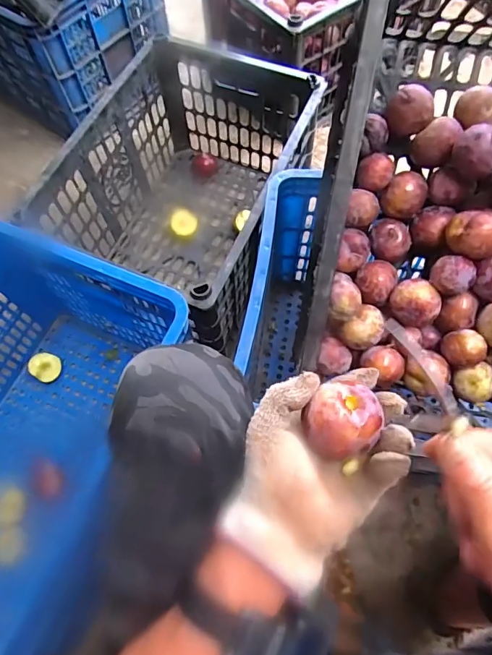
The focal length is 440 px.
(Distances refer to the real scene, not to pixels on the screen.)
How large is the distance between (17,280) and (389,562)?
0.797 m

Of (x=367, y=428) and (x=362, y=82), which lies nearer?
(x=367, y=428)

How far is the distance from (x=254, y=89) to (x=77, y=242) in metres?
0.452

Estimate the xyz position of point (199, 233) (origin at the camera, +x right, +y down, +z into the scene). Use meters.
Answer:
(-0.104, -0.211, 0.973)

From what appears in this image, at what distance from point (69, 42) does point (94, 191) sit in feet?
1.231

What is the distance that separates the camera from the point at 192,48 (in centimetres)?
83.9

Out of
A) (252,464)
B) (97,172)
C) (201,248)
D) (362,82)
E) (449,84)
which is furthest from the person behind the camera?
(201,248)

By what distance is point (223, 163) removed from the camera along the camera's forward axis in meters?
1.032

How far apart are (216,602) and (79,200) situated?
0.716 meters

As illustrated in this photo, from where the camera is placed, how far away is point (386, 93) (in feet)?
1.921

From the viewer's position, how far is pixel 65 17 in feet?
2.931

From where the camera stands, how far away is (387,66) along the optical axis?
0.588 metres

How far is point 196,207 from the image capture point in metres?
1.008

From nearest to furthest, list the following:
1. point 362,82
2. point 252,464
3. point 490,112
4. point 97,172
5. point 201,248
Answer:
point 252,464
point 362,82
point 490,112
point 97,172
point 201,248

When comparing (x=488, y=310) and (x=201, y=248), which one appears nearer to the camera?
(x=488, y=310)

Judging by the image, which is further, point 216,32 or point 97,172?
point 216,32

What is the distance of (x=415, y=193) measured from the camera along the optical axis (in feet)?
1.851

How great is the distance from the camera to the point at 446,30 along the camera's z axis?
0.553 meters

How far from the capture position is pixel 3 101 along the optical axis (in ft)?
3.897

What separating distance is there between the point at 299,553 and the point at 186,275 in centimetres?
69.9

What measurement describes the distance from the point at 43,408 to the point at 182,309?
0.488 metres

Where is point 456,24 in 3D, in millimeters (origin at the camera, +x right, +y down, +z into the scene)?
(265, -381, 547)

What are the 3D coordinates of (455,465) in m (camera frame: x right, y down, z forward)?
(0.124, 0.082, 0.258)
